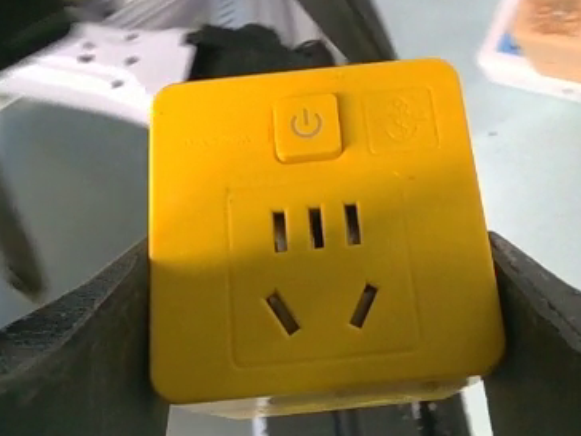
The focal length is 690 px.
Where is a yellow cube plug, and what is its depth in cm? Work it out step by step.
Pixel: (328, 301)
Opposite edges: (151, 257), (484, 222)
Size in the image = √((484 − 151)² + (257 − 222)²) = 335 px
True size ≈ 5.7 cm
Depth = focal length × true size ÷ size in the image = 690 × 5.7 ÷ 335 = 11.7 cm
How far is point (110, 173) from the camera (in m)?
0.69
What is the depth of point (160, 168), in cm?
12.2
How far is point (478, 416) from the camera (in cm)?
42.3
